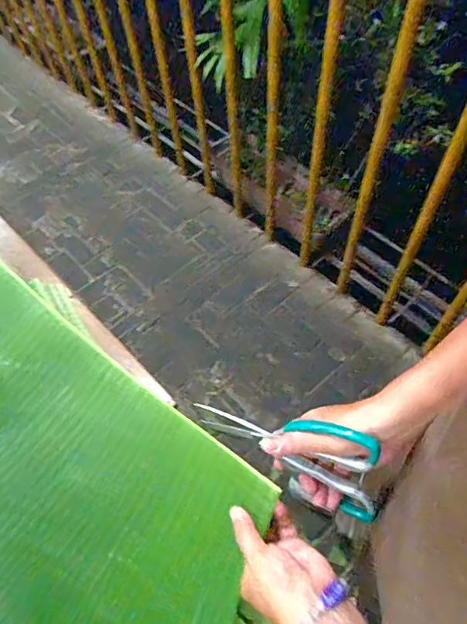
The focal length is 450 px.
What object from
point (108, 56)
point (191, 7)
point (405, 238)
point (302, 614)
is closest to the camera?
point (302, 614)

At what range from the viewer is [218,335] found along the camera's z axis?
159.8cm

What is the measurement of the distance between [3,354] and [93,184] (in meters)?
1.425

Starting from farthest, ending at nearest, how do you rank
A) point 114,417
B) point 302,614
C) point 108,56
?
point 108,56 → point 114,417 → point 302,614

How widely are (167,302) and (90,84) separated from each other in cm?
122.4

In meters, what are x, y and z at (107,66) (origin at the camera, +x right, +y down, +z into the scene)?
(-0.563, -1.097, 1.997)

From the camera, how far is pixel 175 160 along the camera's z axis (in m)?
2.176

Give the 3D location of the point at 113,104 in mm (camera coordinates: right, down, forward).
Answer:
(-588, -1016, 2180)

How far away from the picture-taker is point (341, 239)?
168.5 cm

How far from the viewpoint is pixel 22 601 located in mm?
475

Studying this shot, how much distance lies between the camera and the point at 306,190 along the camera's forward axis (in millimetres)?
1613

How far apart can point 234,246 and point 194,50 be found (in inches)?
27.10

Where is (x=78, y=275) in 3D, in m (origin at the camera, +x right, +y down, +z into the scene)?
(-0.596, -0.141, 1.712)

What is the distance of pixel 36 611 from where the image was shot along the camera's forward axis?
47.2 centimetres

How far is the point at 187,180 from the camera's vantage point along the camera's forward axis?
79.69 inches

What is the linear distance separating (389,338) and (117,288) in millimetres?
1012

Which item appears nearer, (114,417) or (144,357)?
(114,417)

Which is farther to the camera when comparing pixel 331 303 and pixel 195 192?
pixel 195 192

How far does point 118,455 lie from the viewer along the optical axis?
1.884 ft

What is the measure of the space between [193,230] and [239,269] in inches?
9.43

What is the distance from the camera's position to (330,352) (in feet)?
5.018

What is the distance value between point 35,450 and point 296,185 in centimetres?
131.9

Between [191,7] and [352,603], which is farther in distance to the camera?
[191,7]
